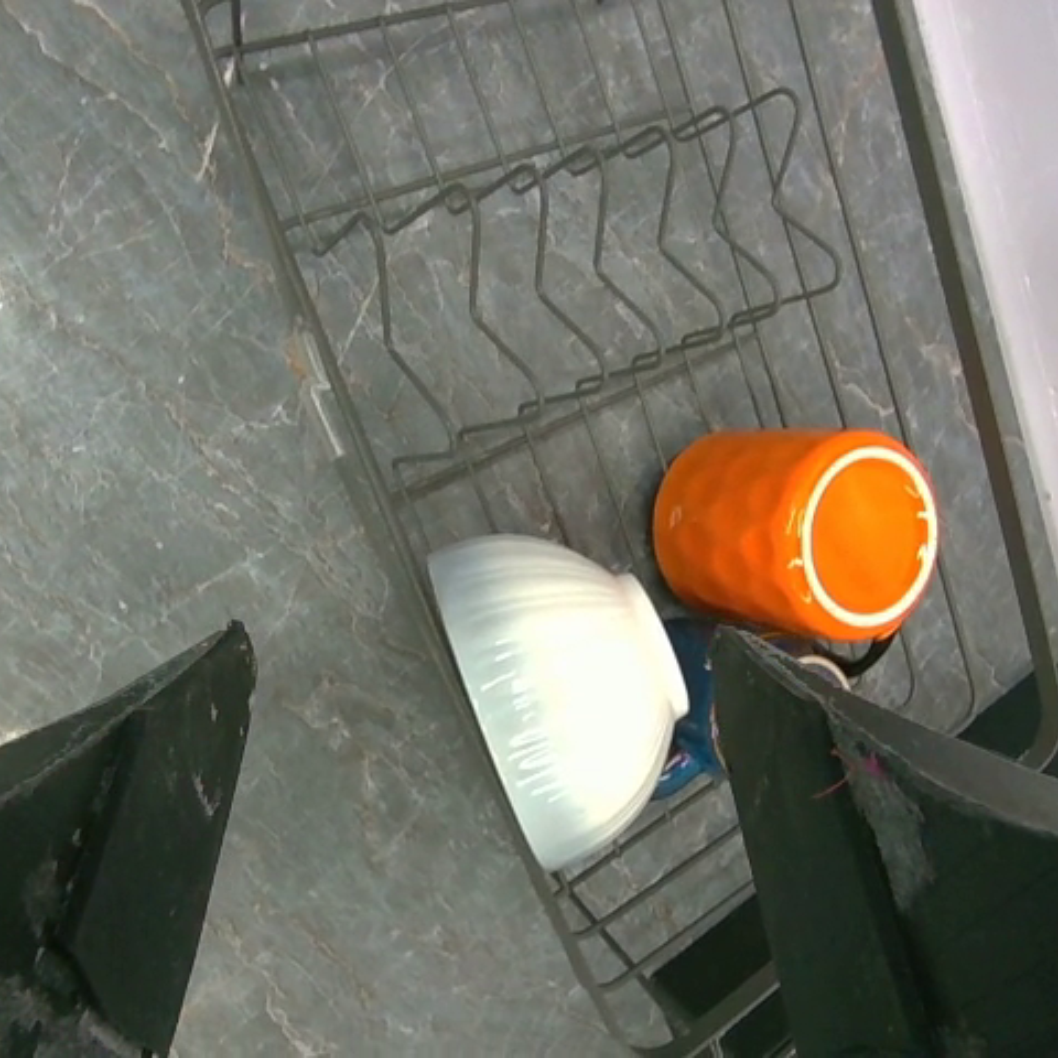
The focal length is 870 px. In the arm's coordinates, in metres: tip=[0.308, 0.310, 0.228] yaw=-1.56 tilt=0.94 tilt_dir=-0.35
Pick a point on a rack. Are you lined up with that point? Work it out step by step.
Rack: pixel (556, 219)
Going straight down, the gripper lands at: (255, 580)
Offset right in the picture ≈ 0.135 m
Offset up in the picture ≈ 0.159 m
Picture right, in the arm's axes = (cos(yaw), sin(yaw)) = (cos(-1.56), sin(-1.56)) = (0.011, -1.000)
Picture up, in the arm's axes = (-sin(yaw), cos(yaw)) = (1.000, 0.011)
Move = offset right × picture right + offset up × picture up = 0.135 × (0.011, -1.000) + 0.159 × (1.000, 0.011) = (0.160, -0.133) m
Goal = tip + move = (0.308, 0.310) + (0.160, -0.133) = (0.468, 0.177) m
Distance to move = √(0.160² + (-0.133)²) = 0.208 m
Lined up (within 0.02 m)? 0.208 ≥ 0.02, so no
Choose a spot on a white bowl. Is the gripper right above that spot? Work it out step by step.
White bowl: pixel (567, 662)
Going straight down, the gripper lands at: (255, 580)
Offset right in the picture ≈ 0.070 m
Offset up in the picture ≈ -0.020 m
Picture right, in the arm's axes = (cos(yaw), sin(yaw)) = (cos(-1.56), sin(-1.56)) = (0.011, -1.000)
Picture up, in the arm's axes = (-sin(yaw), cos(yaw)) = (1.000, 0.011)
Move = offset right × picture right + offset up × picture up = 0.070 × (0.011, -1.000) + (-0.020) × (1.000, 0.011) = (-0.019, -0.070) m
Goal = tip + move = (0.308, 0.310) + (-0.019, -0.070) = (0.289, 0.240) m
Distance to move = √((-0.019)² + (-0.070)²) = 0.073 m
Lined up (within 0.02 m)? 0.073 ≥ 0.02, so no
